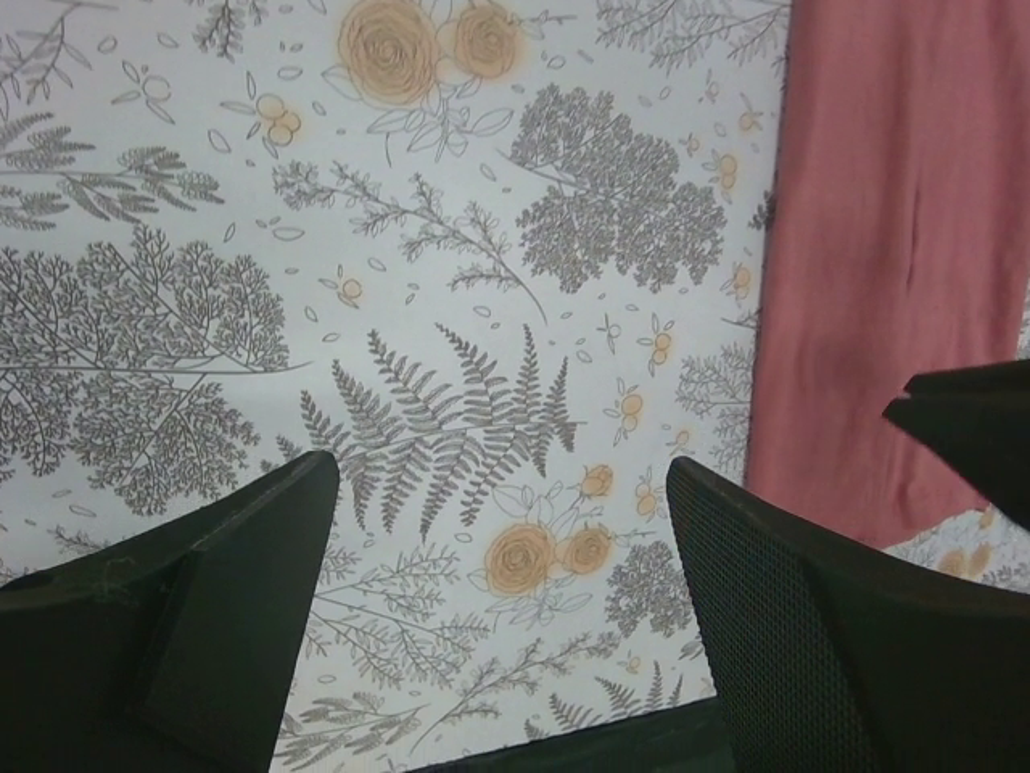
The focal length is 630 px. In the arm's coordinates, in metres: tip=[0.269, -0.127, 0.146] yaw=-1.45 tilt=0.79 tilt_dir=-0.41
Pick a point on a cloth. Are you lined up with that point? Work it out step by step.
Cloth: pixel (895, 277)
Going straight down, the gripper lands at: (356, 374)
Gap right in the picture ≈ 0.340 m
Gap up in the picture ≈ 0.035 m
Picture right, in the arm's axes = (cos(yaw), sin(yaw)) = (cos(-1.45), sin(-1.45)) = (0.121, -0.993)
Picture up, in the arm's axes = (-sin(yaw), cos(yaw)) = (0.993, 0.121)
Move = gap right × picture right + gap up × picture up = 0.340 × (0.121, -0.993) + 0.035 × (0.993, 0.121) = (0.076, -0.333) m
Goal = tip + move = (0.269, -0.127) + (0.076, -0.333) = (0.345, -0.460) m
Distance to move = √(0.076² + (-0.333)²) = 0.342 m
Lined up (within 0.02 m)? 0.342 ≥ 0.02, so no
